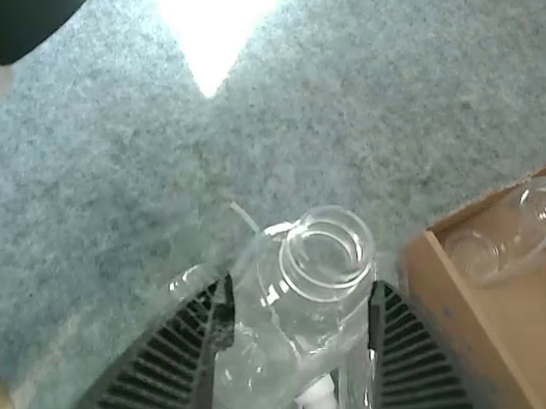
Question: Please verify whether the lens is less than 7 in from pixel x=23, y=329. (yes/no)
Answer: no

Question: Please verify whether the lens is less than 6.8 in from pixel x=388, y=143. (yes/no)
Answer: no

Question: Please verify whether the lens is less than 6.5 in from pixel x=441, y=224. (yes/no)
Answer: no

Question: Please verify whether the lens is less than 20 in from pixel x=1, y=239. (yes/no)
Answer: yes

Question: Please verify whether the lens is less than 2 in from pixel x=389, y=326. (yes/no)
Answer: no

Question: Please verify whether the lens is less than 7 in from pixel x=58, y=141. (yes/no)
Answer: no

